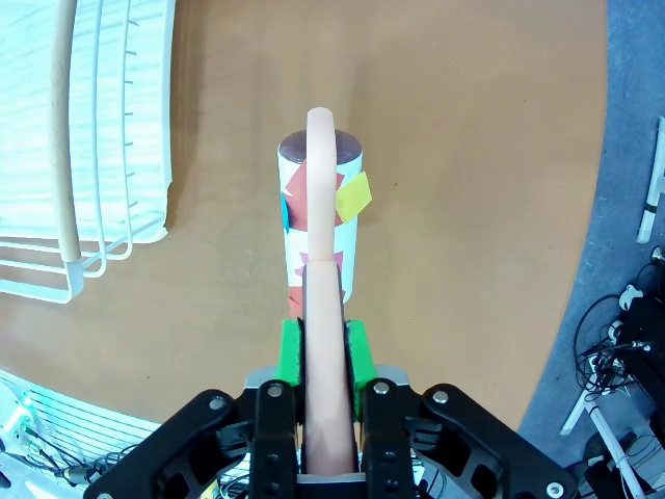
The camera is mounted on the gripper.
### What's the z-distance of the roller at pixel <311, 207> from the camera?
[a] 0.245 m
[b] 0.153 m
b

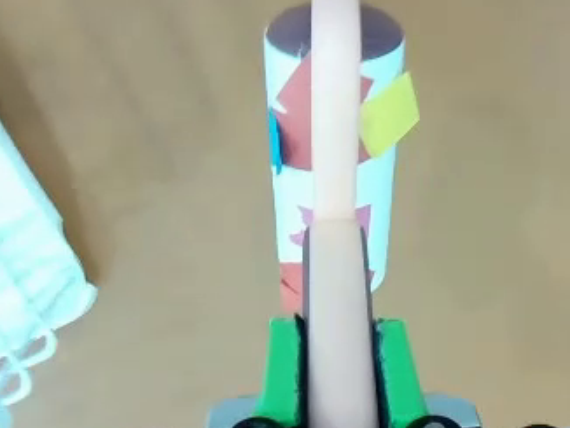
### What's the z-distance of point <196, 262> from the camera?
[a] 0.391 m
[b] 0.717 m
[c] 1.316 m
a

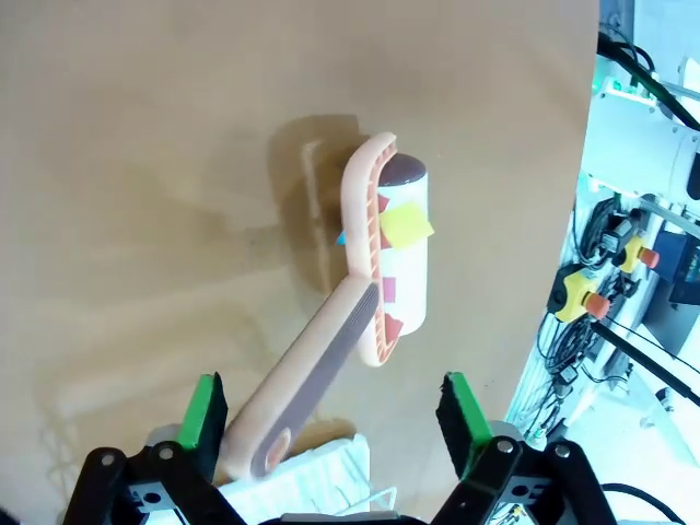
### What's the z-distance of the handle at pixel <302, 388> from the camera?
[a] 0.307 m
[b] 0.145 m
b

